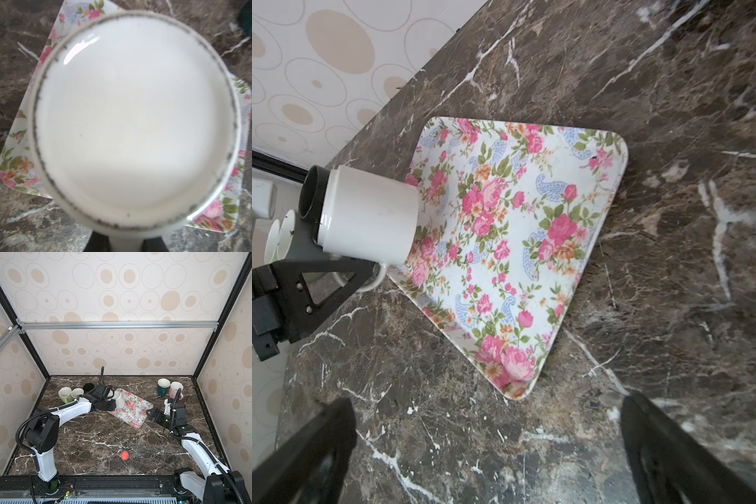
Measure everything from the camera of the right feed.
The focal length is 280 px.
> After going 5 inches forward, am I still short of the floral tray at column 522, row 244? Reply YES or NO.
YES
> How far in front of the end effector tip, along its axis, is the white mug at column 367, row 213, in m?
~0.184 meters
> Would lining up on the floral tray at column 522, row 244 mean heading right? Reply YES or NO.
YES
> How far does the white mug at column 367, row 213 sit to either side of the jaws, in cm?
left: 10.9 centimeters
